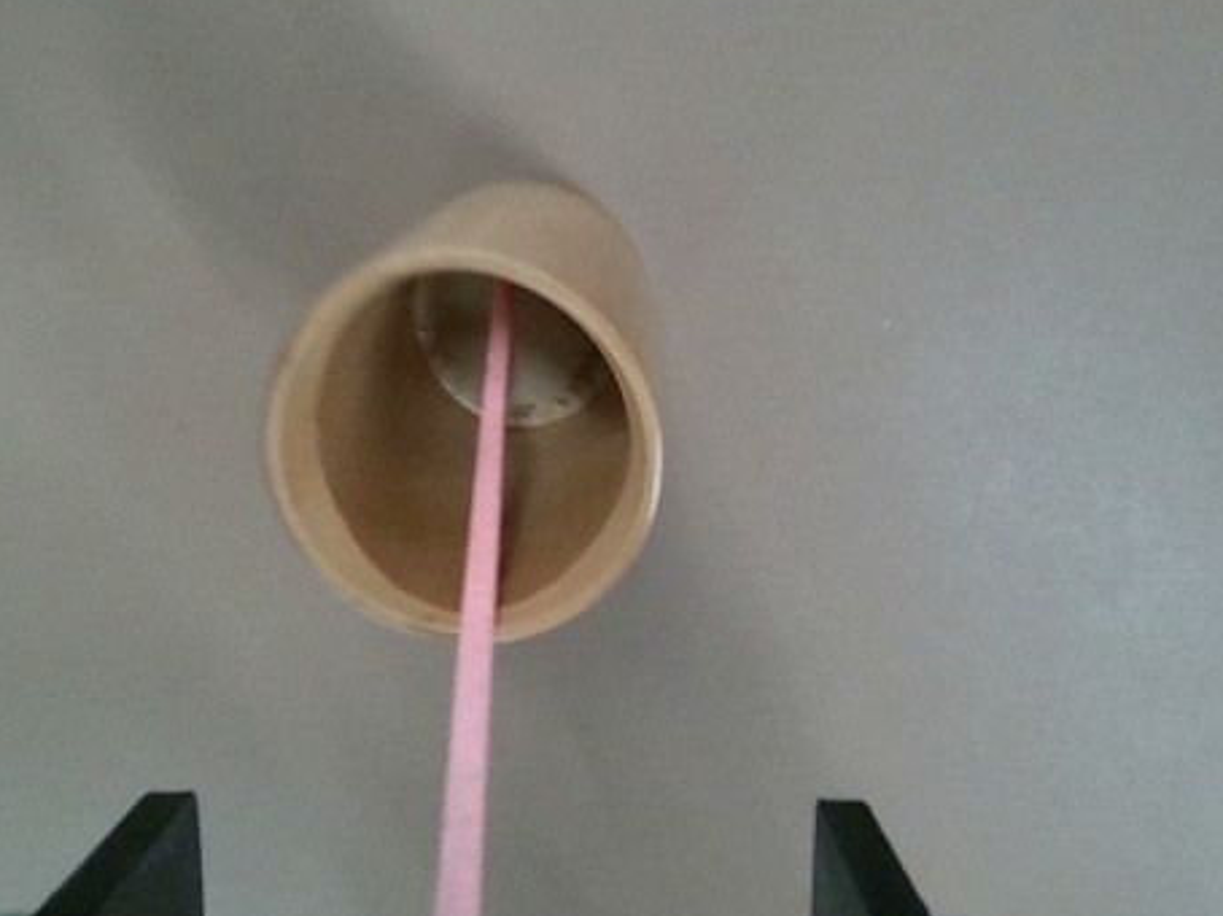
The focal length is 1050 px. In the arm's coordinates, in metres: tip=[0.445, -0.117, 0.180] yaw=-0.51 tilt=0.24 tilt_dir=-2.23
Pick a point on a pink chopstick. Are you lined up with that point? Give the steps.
Pink chopstick: at (480, 712)
Where the gripper would land: (538, 648)
Gap right in the picture ~ -0.009 m
Gap up in the picture ~ -0.002 m
Picture right, in the arm's axes = (cos(yaw), sin(yaw)) = (cos(-0.51), sin(-0.51)) = (0.873, -0.488)
Picture up, in the arm's axes = (-sin(yaw), cos(yaw)) = (0.488, 0.873)
Move = gap right * picture right + gap up * picture up = -0.009 * (0.873, -0.488) + (-0.002) * (0.488, 0.873) = (-0.009, 0.003) m
Goal = tip + move = (0.445, -0.117) + (-0.009, 0.003) = (0.436, -0.114) m
Distance to move = sqrt((-0.009)**2 + 0.003**2) = 0.009 m
Lined up (within 0.02 m)? 0.009 < 0.02, so yes
